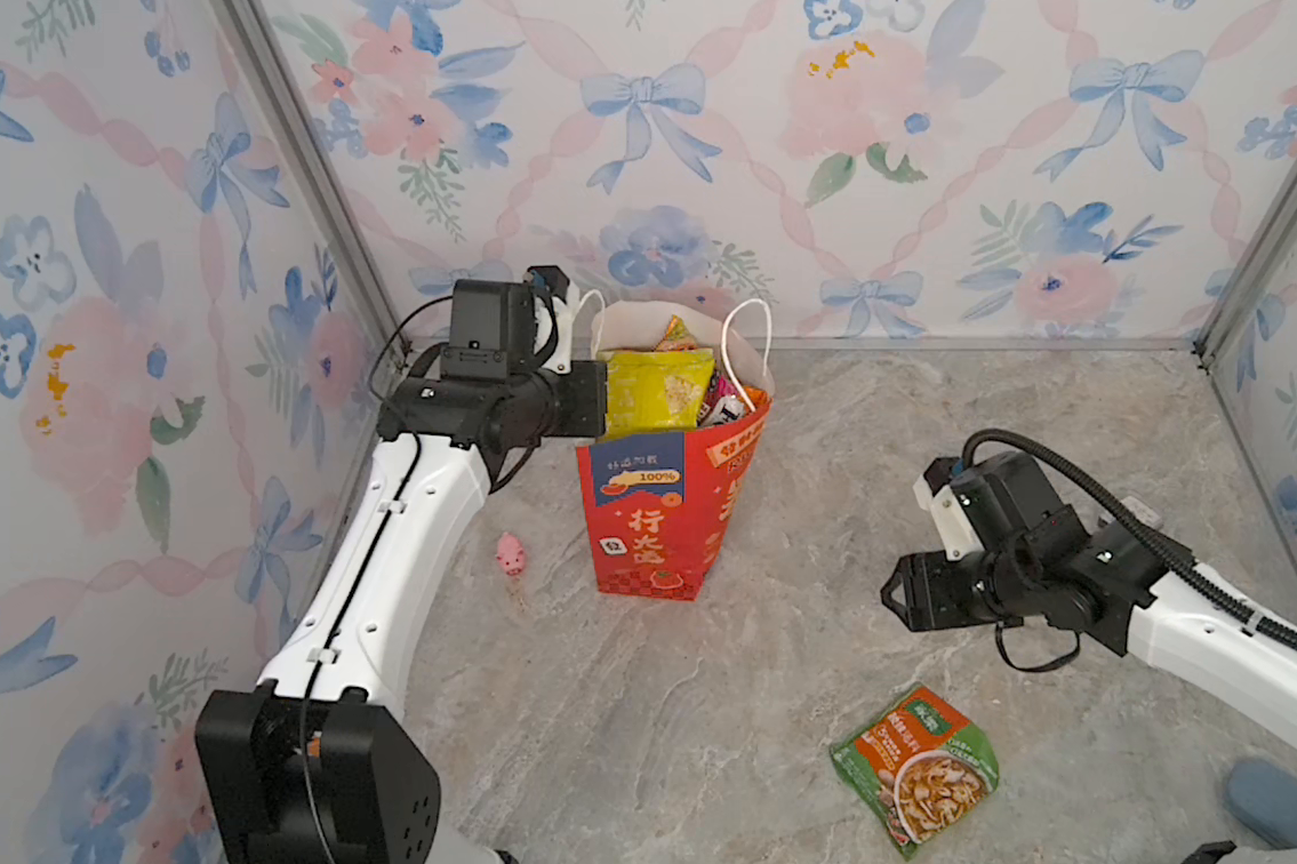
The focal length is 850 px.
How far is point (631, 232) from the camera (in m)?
1.129
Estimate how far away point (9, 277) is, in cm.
60.5
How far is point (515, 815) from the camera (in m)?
0.830
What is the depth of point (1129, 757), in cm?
86.6
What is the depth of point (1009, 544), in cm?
64.1
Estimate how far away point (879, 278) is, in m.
1.187
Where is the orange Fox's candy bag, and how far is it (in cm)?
(721, 402), 87.5 cm
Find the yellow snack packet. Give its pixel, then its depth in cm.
(648, 391), 86.5 cm
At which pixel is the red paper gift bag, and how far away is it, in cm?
(664, 506), 85.8 cm
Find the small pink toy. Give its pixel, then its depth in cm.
(511, 553), 98.7 cm
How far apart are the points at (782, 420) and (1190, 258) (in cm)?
59.6
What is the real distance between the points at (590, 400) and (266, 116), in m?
0.559
